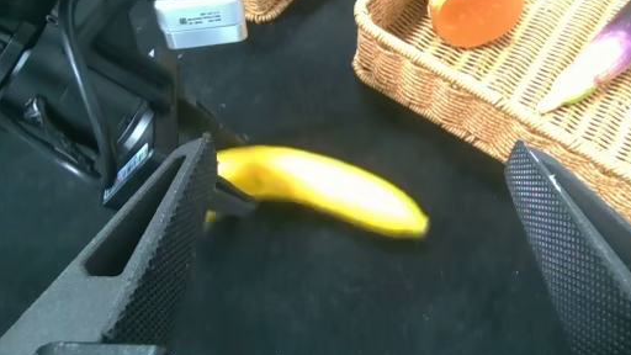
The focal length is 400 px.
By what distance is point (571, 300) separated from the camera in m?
0.090

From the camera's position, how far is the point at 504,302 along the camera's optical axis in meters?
0.282

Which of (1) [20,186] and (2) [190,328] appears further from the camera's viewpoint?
(1) [20,186]

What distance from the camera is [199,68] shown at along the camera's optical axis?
381 mm

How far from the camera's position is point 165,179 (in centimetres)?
10.6

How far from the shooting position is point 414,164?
0.329m

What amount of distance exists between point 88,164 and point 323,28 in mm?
258

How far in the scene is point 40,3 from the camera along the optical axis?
7.19 inches

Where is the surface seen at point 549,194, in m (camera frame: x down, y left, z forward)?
(0.004, -0.060, 0.100)

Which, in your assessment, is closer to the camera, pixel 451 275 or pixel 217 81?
pixel 451 275

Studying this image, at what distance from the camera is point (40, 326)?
7.1 cm

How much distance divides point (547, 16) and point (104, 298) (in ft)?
1.405

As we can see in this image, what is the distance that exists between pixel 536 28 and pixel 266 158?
0.283 meters

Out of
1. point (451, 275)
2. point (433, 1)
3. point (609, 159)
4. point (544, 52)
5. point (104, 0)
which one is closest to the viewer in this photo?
point (104, 0)

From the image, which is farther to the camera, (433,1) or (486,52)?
(486,52)

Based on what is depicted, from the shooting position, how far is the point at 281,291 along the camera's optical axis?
0.298 m

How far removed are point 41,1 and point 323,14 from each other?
0.874ft

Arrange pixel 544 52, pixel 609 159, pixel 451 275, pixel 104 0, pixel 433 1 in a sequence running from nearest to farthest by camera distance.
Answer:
pixel 104 0 → pixel 609 159 → pixel 451 275 → pixel 433 1 → pixel 544 52

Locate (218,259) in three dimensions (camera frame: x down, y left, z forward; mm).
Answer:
(63, 74, 310)

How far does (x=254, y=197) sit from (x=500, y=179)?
0.197 m

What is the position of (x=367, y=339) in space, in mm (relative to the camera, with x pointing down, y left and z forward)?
(114, -37, 280)

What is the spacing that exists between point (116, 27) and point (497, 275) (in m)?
0.290

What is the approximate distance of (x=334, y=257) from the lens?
0.999 feet
